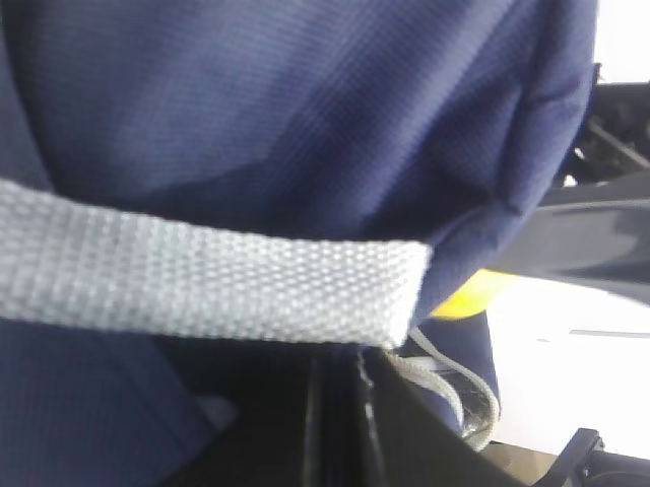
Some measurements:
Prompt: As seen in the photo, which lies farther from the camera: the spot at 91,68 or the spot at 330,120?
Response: spot at 330,120

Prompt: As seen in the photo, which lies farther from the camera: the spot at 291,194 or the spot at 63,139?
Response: spot at 291,194

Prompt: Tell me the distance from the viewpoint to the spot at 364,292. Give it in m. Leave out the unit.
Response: 0.101

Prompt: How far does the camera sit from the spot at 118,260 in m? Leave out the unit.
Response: 0.088

